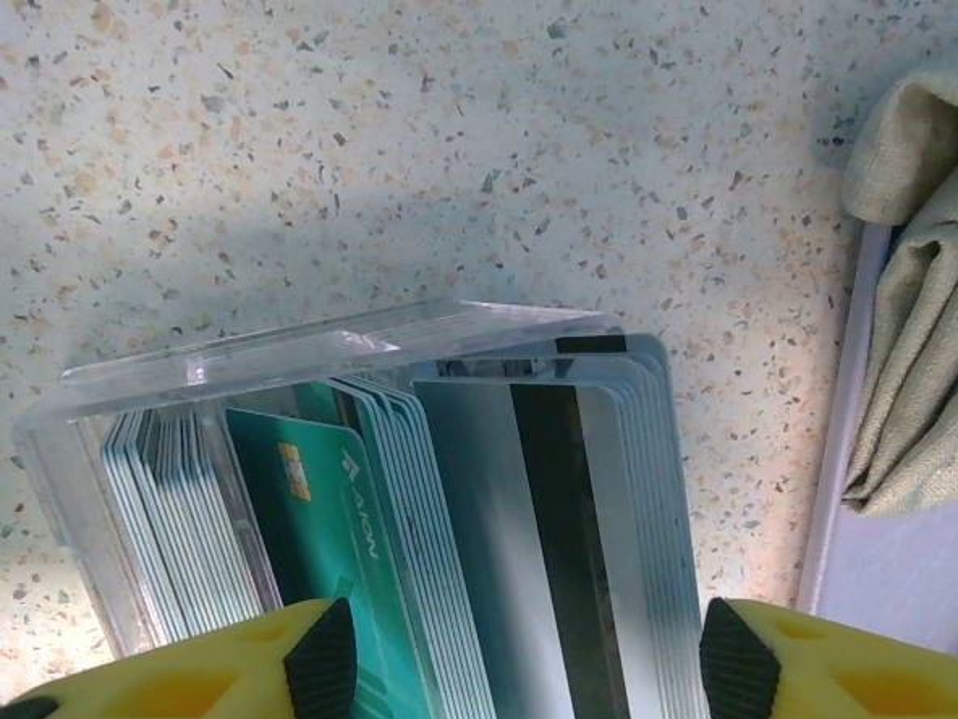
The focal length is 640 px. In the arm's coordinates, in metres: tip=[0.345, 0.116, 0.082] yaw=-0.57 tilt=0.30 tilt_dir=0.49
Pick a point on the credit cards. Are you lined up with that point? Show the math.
Credit cards: at (551, 553)
Spot straight below the gripper: (517, 588)
Error right in the picture ~ 0.005 m
Error up in the picture ~ 0.007 m
Picture right, in the arm's axes = (cos(yaw), sin(yaw)) = (cos(-0.57), sin(-0.57)) = (0.842, -0.540)
Picture up, in the arm's axes = (-sin(yaw), cos(yaw)) = (0.540, 0.842)
Move = error right * picture right + error up * picture up = 0.005 * (0.842, -0.540) + 0.007 * (0.540, 0.842) = (0.008, 0.003) m
Goal = tip + move = (0.345, 0.116) + (0.008, 0.003) = (0.353, 0.119) m
Distance to move = sqrt(0.008**2 + 0.003**2) = 0.009 m
Lined up (within 0.02 m)? 0.009 < 0.02, so yes
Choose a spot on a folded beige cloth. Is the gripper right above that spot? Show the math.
Folded beige cloth: at (947, 276)
Spot straight below the gripper: (517, 588)
Error right in the picture ~ 0.095 m
Error up in the picture ~ 0.050 m
Picture right, in the arm's axes = (cos(yaw), sin(yaw)) = (cos(-0.57), sin(-0.57)) = (0.842, -0.540)
Picture up, in the arm's axes = (-sin(yaw), cos(yaw)) = (0.540, 0.842)
Move = error right * picture right + error up * picture up = 0.095 * (0.842, -0.540) + 0.050 * (0.540, 0.842) = (0.107, -0.009) m
Goal = tip + move = (0.345, 0.116) + (0.107, -0.009) = (0.452, 0.107) m
Distance to move = sqrt(0.107**2 + (-0.009)**2) = 0.107 m
Lined up (within 0.02 m)? 0.107 >= 0.02, so no
